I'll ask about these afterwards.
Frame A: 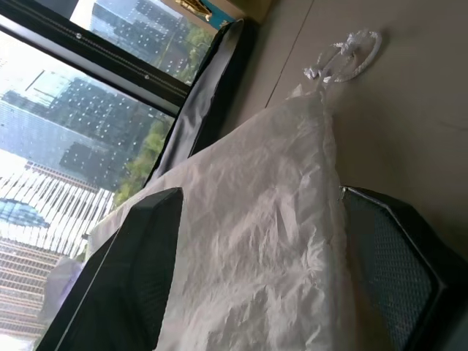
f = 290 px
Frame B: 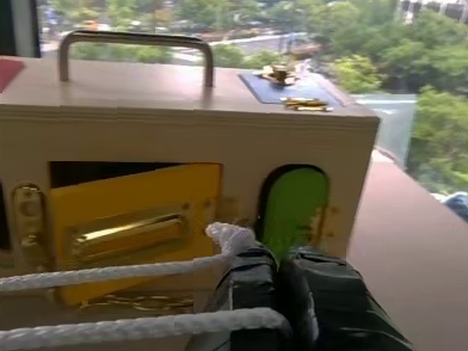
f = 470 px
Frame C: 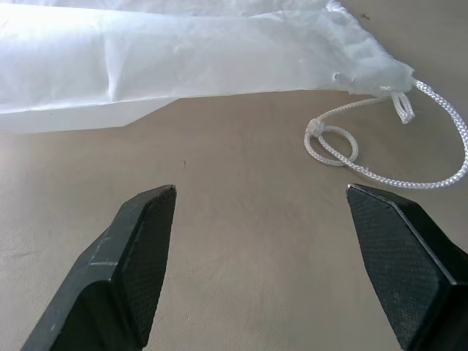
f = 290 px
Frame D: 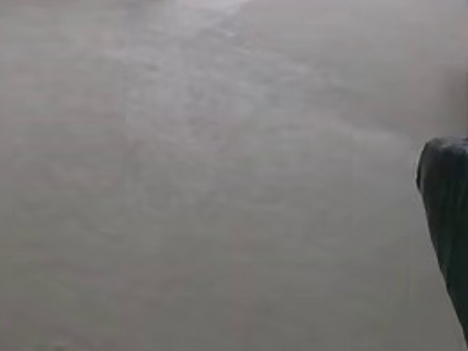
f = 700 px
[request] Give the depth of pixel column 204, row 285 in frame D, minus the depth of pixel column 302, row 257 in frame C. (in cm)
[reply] 3.3 cm
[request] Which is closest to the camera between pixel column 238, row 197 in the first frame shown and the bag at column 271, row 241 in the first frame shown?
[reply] the bag at column 271, row 241 in the first frame shown
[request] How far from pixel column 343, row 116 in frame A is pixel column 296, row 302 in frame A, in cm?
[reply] about 9.5 cm
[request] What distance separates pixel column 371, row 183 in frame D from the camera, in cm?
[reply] about 19.9 cm
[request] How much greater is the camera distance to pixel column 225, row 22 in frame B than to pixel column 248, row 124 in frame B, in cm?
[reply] about 68.9 cm
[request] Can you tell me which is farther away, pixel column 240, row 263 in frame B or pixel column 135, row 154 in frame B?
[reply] pixel column 135, row 154 in frame B
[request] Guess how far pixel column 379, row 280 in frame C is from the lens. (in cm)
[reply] about 8.0 cm
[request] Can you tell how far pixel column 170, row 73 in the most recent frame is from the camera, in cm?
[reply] about 23.1 cm
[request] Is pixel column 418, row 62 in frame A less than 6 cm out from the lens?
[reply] no
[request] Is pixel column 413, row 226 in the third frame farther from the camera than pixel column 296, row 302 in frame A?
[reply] no
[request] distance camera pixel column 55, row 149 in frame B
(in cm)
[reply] about 25.3 cm
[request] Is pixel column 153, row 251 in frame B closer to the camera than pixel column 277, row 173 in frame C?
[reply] no
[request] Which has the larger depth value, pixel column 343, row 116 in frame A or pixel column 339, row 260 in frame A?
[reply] pixel column 343, row 116 in frame A
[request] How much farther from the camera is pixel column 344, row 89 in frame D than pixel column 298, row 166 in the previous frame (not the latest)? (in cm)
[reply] 7.6 cm
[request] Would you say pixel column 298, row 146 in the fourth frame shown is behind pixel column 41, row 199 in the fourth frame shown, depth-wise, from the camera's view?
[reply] yes
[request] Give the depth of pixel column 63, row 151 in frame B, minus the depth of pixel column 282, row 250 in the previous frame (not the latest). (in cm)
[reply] 12.1 cm
